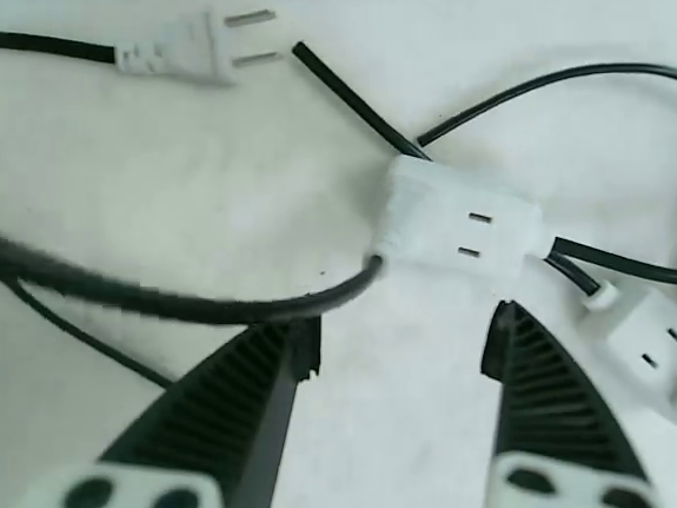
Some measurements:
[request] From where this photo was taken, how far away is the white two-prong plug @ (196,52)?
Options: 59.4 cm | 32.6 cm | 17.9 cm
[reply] 17.9 cm
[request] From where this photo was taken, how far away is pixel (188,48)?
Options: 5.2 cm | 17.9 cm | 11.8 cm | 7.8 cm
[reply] 17.9 cm
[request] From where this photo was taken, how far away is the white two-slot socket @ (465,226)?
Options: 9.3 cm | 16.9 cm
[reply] 16.9 cm
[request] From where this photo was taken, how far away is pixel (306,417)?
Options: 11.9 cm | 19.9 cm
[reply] 19.9 cm
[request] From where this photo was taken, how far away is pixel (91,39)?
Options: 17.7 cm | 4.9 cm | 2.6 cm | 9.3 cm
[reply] 17.7 cm
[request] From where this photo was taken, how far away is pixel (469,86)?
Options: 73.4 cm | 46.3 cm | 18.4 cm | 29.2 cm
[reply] 18.4 cm
